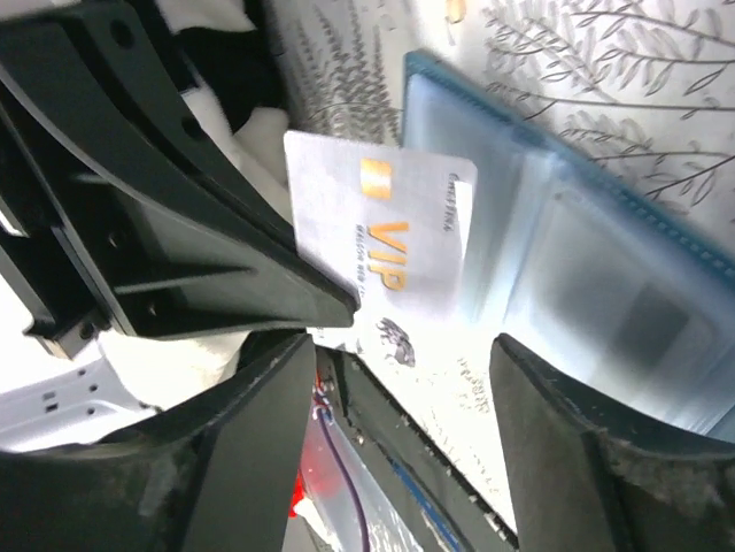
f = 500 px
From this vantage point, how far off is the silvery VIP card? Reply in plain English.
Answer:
Looking through the camera, the silvery VIP card is about 5.7 inches away.
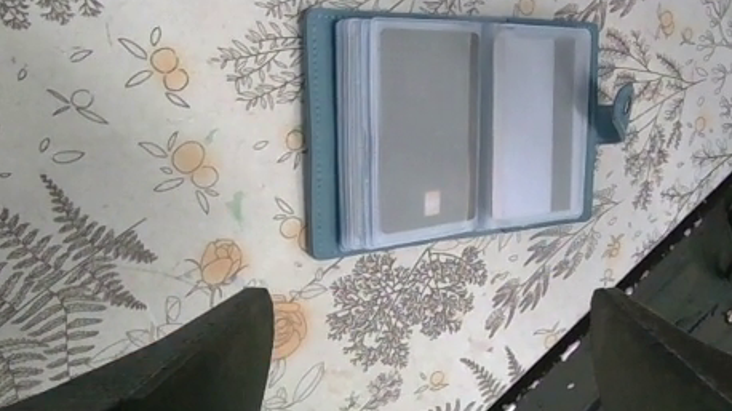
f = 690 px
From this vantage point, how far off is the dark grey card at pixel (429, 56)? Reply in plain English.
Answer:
Looking through the camera, the dark grey card at pixel (429, 56) is about 11.5 inches away.
